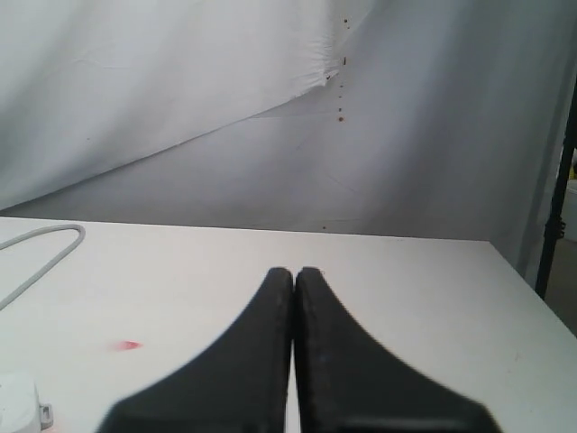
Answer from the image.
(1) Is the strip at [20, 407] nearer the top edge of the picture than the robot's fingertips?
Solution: No.
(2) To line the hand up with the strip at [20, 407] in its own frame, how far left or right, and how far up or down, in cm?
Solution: Shift 19.5 cm to the left and 18.5 cm down.
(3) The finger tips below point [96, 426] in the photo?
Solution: No.
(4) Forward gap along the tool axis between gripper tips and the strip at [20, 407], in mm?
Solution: I'd say 155 mm.
